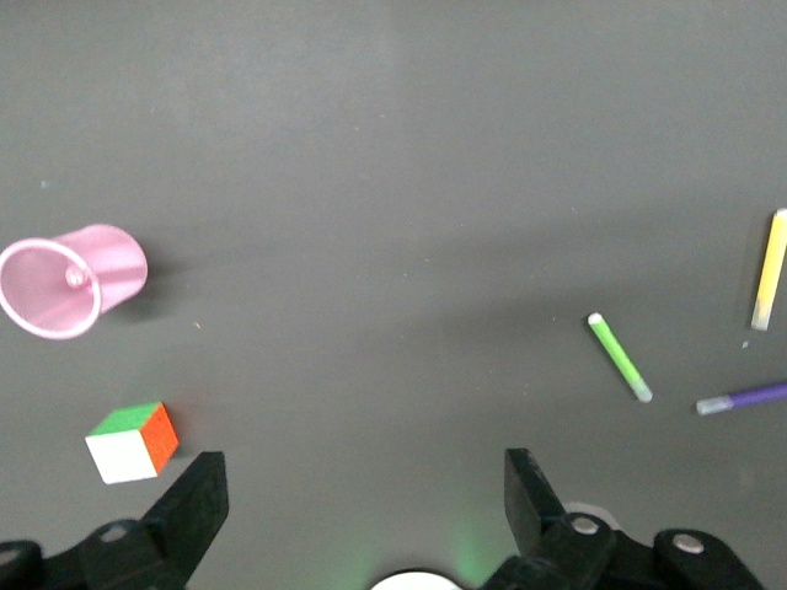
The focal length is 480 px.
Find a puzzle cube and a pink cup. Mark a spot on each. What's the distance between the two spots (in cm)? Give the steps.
Puzzle cube: pixel (132, 443), depth: about 51.7 cm
Pink cup: pixel (67, 279), depth: about 49.7 cm
Gap across the image: about 18.7 cm
Depth gap = 51.7 - 49.7 = 2.0 cm
Straight-line distance = sqrt(gap across the image^2 + depth gap^2) = sqrt(18.7^2 + 2.0^2) = 18.8 cm
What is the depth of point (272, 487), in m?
0.60
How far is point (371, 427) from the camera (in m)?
0.57
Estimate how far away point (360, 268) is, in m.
0.51
